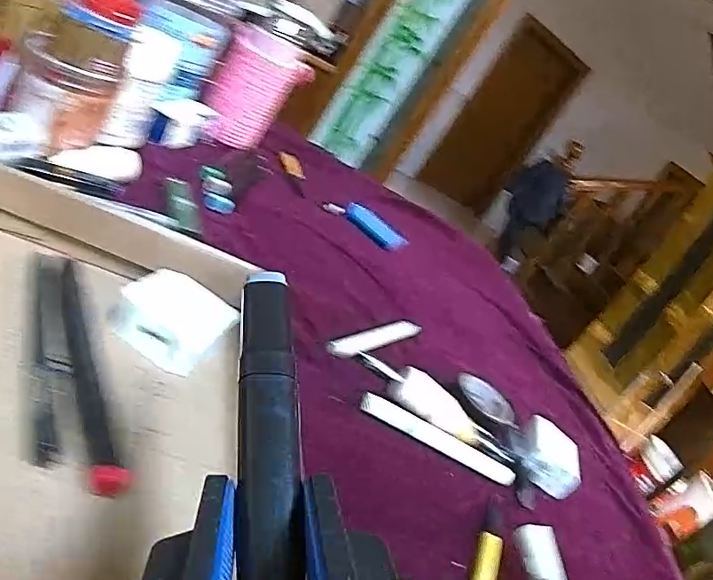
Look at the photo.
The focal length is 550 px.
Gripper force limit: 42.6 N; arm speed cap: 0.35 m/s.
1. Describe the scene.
A gripper holds a black pen-like object above a table covered with a purple cloth. Small tools, white pieces and containers are spread around, with a cardboard box or tray on the left. A person, brown doors and wooden furniture are visible in the background.
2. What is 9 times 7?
9 times 7 is 63.
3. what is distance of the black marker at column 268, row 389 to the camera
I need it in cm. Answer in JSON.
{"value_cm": 13}
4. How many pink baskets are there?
One.
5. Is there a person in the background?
Yes, someone is standing in the background.
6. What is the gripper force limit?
42.6 N.
